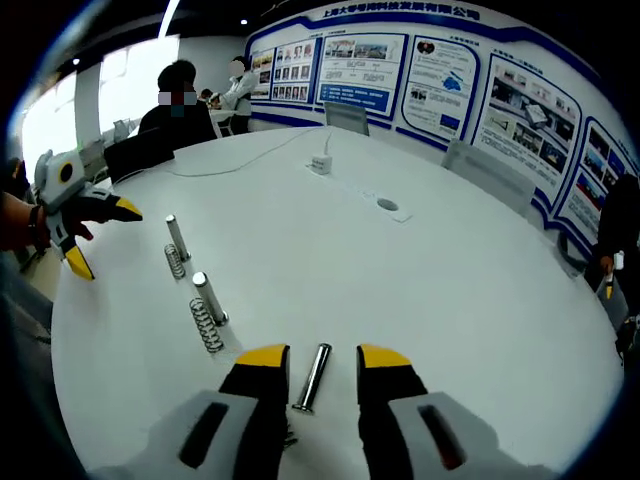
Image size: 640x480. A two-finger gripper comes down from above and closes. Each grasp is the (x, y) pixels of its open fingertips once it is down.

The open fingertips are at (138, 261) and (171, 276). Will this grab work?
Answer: No

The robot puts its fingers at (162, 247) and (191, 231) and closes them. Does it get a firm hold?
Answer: Yes

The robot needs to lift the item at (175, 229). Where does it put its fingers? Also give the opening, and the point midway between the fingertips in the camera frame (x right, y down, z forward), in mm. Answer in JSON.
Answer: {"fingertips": [[162, 251], [188, 229]], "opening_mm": 44, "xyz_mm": [-165, -9, 194]}

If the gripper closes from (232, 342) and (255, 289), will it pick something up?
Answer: No

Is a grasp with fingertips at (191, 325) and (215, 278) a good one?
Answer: Yes

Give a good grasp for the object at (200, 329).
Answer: [[187, 328], [222, 275]]

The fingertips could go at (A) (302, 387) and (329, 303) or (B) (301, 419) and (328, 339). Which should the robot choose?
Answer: B

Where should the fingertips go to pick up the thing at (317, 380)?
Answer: [[294, 370], [335, 385]]

